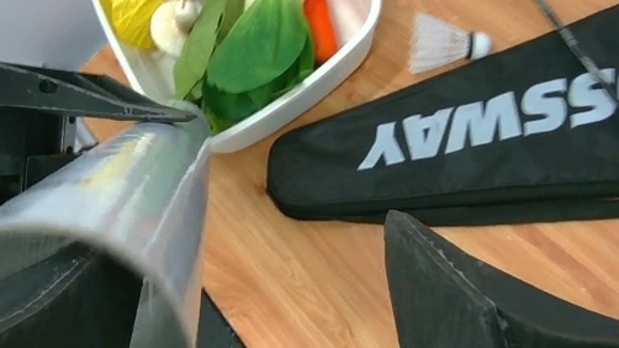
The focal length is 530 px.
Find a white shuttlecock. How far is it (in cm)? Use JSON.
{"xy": [445, 45], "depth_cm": 52.2}
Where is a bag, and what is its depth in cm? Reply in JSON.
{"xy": [497, 143], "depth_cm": 49.1}
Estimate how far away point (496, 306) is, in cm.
8.0
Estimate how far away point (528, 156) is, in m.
0.479
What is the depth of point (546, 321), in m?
0.071
